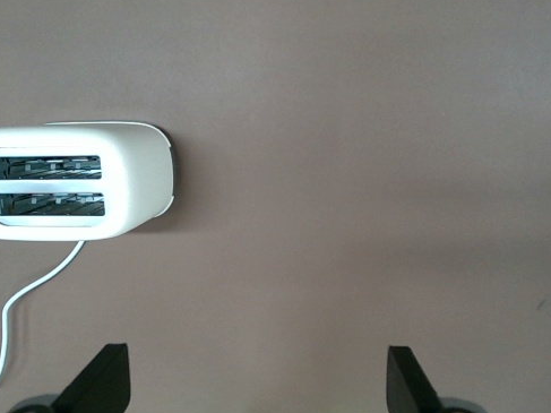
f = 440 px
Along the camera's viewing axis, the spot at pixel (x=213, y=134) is 62.0 centimetres out.
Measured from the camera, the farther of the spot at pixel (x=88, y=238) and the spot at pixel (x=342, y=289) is the spot at pixel (x=342, y=289).
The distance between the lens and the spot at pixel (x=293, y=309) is 66.0 centimetres.
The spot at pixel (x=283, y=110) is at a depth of 60.5 centimetres.
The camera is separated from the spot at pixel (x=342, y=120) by 60.1 centimetres.
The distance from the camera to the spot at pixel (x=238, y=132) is 61.7 centimetres.
